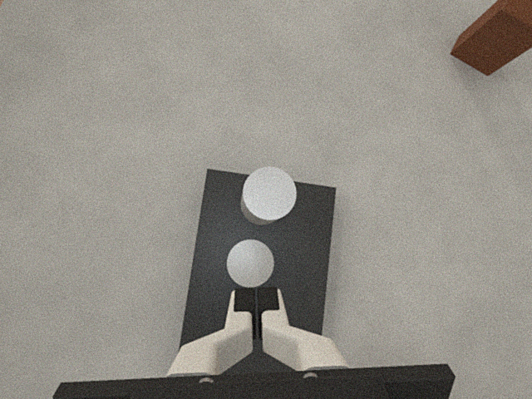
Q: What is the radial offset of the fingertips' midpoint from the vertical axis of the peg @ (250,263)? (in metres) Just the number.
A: 0.014
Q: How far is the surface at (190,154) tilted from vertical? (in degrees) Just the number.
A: 90
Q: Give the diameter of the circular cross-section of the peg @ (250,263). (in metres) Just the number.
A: 0.033
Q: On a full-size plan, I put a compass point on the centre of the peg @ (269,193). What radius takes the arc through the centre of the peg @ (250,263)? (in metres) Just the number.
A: 0.044
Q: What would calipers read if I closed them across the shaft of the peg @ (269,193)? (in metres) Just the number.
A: 0.031
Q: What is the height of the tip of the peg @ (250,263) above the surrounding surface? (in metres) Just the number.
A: 0.010
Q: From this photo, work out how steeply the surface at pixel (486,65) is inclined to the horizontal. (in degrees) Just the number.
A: 90
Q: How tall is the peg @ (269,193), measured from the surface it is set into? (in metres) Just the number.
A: 0.056
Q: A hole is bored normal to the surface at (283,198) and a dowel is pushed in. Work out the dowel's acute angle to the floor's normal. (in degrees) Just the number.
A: 0
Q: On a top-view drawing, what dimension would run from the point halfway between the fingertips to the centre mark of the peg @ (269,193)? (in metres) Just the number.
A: 0.058
